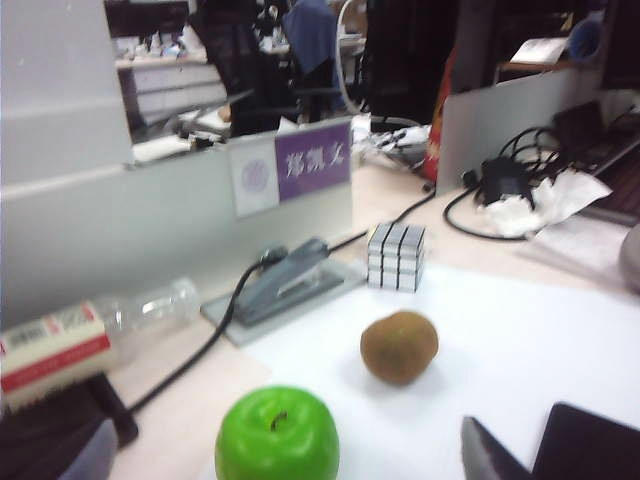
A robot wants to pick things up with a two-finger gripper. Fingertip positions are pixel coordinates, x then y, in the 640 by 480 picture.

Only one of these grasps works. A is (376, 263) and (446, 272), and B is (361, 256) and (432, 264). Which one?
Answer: B

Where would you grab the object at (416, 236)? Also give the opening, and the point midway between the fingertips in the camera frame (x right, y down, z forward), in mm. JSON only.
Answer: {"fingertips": [[364, 253], [431, 261]], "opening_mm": 80, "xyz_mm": [82, 20, 542]}

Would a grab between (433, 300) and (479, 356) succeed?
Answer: No

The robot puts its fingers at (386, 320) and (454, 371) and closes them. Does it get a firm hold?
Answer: Yes

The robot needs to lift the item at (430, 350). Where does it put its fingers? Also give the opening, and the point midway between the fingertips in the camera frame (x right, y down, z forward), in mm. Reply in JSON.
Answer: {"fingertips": [[353, 347], [447, 358]], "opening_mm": 81, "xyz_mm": [62, 98, 399]}

